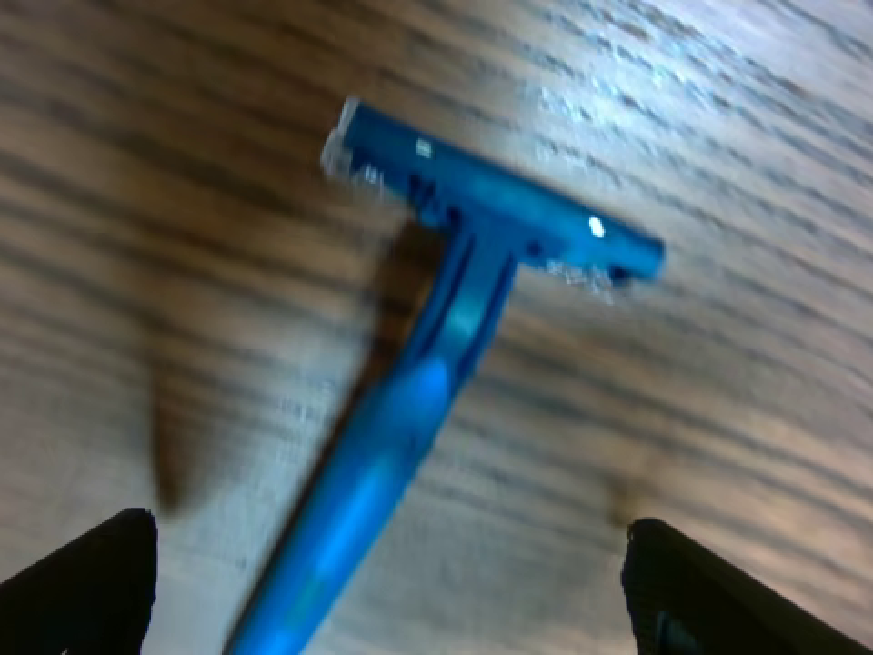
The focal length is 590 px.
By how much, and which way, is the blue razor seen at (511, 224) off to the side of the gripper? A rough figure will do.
right: 15 millimeters
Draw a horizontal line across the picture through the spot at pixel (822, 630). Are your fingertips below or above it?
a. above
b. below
a
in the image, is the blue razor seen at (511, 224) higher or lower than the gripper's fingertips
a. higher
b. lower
a
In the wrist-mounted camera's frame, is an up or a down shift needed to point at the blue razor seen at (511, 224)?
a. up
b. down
a
